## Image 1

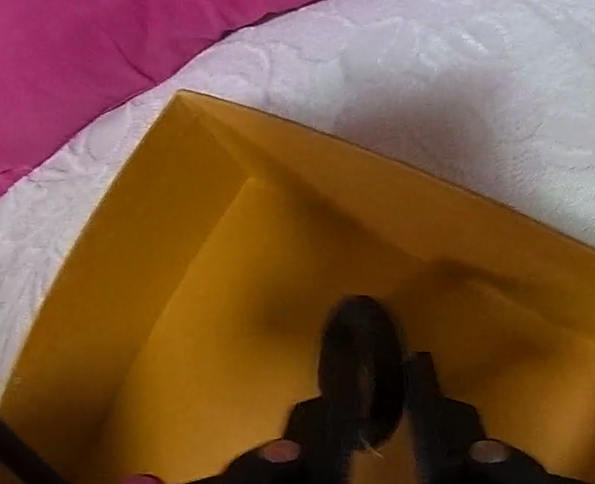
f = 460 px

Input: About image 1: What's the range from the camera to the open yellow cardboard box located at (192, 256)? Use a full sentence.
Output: The camera's distance to the open yellow cardboard box located at (192, 256) comes out to 19.4cm.
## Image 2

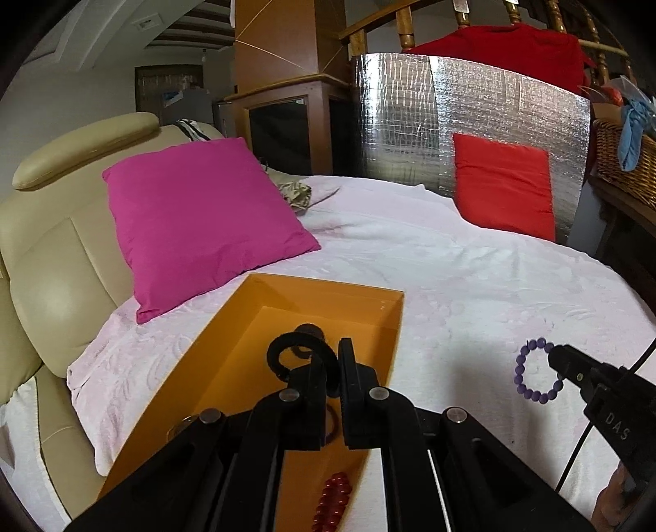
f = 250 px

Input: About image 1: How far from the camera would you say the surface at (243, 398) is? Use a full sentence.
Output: Measured from the camera, the surface at (243, 398) is 16.4cm away.
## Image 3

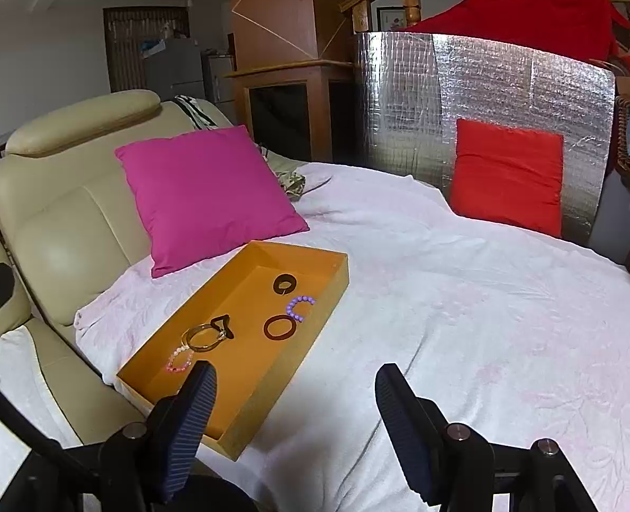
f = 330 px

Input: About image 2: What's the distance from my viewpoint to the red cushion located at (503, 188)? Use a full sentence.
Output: The distance from the camera to the red cushion located at (503, 188) is 65.4cm.
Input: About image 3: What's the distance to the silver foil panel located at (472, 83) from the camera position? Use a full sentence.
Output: The camera is separated from the silver foil panel located at (472, 83) by 96.3cm.
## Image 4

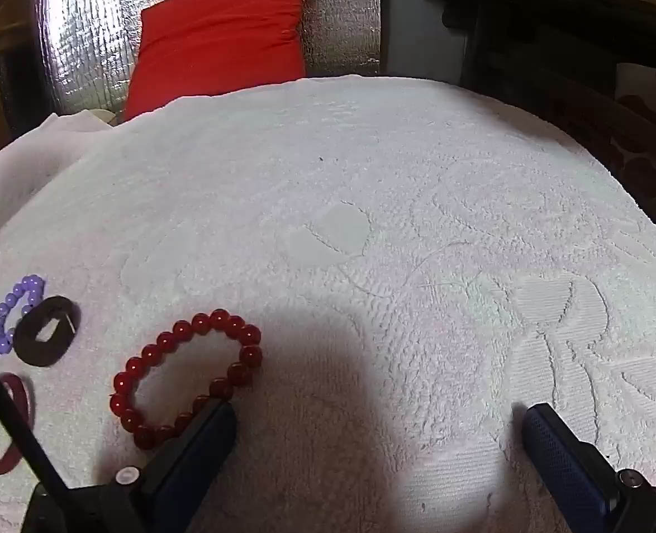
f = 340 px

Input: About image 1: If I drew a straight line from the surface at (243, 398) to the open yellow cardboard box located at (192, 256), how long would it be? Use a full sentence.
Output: The distance of the surface at (243, 398) from the open yellow cardboard box located at (192, 256) is about 6.5cm.
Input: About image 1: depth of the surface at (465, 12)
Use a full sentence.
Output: The depth at the surface at (465, 12) is 23.2cm.
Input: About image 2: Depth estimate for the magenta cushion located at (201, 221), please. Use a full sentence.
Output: Looking through the camera, the magenta cushion located at (201, 221) is about 39.8cm away.
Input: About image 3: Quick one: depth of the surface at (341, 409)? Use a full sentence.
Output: The camera sees the surface at (341, 409) at a depth of 37.0cm.
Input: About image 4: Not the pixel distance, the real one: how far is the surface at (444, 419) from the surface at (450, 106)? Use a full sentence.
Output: In the real scene, the surface at (444, 419) and the surface at (450, 106) are separated by 35.1cm, point to point.
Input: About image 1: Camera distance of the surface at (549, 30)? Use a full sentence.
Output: The surface at (549, 30) has a depth from the camera of 20.8cm.
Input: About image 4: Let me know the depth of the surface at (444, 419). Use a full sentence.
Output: The surface at (444, 419) sits 10.0cm from the camera.
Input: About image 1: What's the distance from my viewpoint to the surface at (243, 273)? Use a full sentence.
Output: The camera sees the surface at (243, 273) at a depth of 18.4cm.
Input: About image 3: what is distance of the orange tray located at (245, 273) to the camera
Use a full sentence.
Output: The orange tray located at (245, 273) is at a depth of 62.4cm.
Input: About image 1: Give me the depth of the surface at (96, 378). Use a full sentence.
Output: The camera is separated from the surface at (96, 378) by 17.4cm.
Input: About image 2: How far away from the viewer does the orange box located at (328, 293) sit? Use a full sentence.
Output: The orange box located at (328, 293) is at a depth of 30.1cm.
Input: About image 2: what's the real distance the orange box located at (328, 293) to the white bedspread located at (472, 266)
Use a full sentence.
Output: The real-world distance between the orange box located at (328, 293) and the white bedspread located at (472, 266) is approximately 30.8cm.
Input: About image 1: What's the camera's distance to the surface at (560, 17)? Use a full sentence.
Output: The surface at (560, 17) has a depth from the camera of 21.2cm.
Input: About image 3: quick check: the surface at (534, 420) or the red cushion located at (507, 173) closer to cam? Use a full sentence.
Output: Between the surface at (534, 420) and the red cushion located at (507, 173), the lens is nearest to the surface at (534, 420).
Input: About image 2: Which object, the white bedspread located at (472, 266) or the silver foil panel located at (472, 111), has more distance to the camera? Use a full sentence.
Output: Between the white bedspread located at (472, 266) and the silver foil panel located at (472, 111), the object deeper in the scene is the silver foil panel.
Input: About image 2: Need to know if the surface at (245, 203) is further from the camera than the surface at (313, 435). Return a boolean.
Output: True
